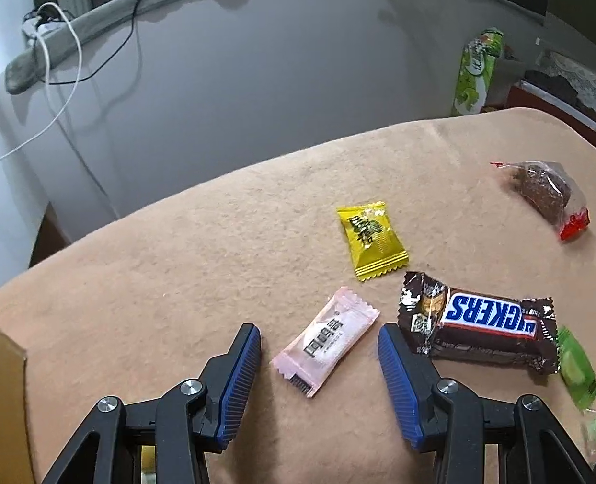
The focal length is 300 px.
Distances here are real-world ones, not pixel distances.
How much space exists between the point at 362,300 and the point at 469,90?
0.83m

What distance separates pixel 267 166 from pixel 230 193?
0.04 meters

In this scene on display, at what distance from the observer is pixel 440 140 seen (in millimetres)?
218

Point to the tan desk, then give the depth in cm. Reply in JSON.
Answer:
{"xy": [158, 271], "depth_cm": 15.2}

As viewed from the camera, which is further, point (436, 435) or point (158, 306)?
point (158, 306)

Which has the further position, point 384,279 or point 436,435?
point 384,279

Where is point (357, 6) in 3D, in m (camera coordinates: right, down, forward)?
(0.111, -0.490, 0.458)

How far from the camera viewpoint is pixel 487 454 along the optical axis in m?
0.08

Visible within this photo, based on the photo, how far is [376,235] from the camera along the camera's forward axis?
14.3cm

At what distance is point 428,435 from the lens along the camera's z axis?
5.6cm

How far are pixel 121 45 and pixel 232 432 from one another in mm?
571

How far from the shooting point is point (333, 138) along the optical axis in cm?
67.4

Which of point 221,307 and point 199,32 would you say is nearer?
point 221,307

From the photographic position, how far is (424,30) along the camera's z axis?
0.54 m

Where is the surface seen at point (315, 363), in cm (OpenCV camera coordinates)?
(0.6, 4.9, 11.1)

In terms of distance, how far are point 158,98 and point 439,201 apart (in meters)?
0.52

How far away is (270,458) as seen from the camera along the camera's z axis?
0.293 ft

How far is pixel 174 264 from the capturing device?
155mm

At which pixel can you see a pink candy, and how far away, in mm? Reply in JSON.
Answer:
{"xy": [326, 341], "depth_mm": 116}
